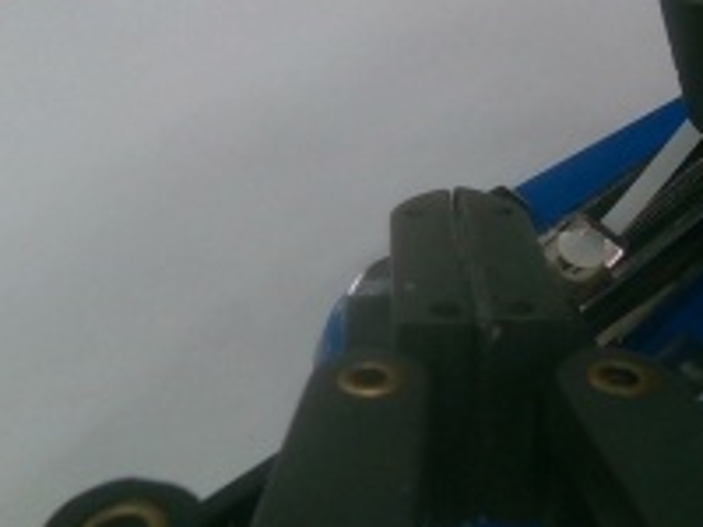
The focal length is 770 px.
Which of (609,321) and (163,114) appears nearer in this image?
(609,321)

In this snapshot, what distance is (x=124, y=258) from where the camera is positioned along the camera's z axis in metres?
0.156

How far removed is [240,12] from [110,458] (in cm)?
13.0

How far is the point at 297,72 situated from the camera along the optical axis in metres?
0.193

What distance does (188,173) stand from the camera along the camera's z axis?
0.171m

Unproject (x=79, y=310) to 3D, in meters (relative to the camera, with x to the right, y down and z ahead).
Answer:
(-0.052, 0.009, 0.148)

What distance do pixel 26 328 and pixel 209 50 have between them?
89 millimetres

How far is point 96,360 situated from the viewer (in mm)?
142

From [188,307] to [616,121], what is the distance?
0.110m

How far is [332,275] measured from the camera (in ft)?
0.503

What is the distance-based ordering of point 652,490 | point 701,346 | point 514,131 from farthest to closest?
point 514,131 > point 701,346 > point 652,490

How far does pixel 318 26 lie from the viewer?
0.674ft

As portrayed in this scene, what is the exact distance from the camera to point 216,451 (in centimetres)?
13.1

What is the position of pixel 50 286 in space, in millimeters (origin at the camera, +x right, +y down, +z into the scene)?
(-59, 4, 152)

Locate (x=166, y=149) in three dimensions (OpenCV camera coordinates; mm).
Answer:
(-42, -26, 176)

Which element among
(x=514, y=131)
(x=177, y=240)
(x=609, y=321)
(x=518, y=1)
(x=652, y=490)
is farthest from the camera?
(x=518, y=1)

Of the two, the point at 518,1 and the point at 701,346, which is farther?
the point at 518,1

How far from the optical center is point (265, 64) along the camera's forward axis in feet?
0.638

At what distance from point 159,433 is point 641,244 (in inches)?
3.34

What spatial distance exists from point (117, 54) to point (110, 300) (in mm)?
79

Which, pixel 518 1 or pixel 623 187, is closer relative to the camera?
pixel 623 187

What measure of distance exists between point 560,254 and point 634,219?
29 mm

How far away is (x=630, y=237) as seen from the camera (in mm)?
117
